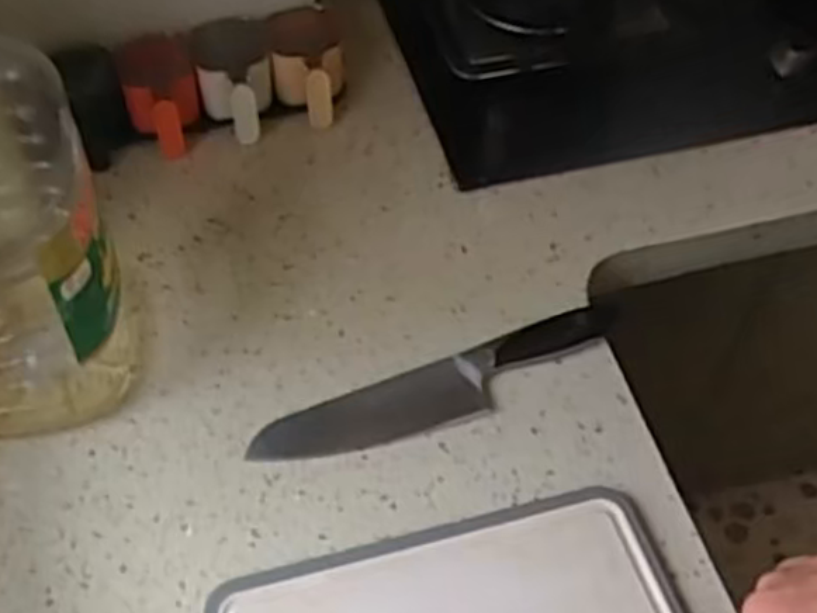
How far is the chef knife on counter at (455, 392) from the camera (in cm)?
71.4
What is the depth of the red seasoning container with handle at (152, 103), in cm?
88.1
